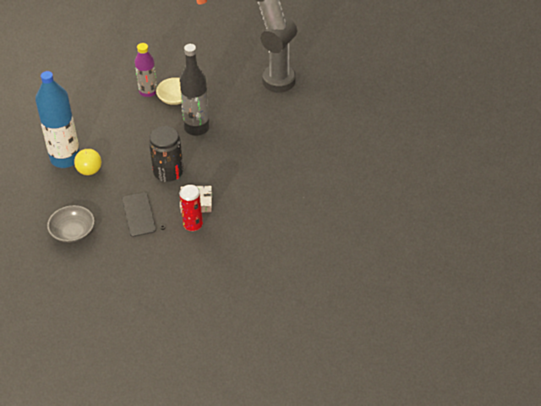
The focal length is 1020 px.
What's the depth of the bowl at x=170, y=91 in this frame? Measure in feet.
about 10.2 feet
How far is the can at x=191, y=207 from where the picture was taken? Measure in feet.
about 8.8 feet
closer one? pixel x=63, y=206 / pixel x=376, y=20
pixel x=63, y=206
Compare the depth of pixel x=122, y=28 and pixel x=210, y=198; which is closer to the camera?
pixel x=210, y=198
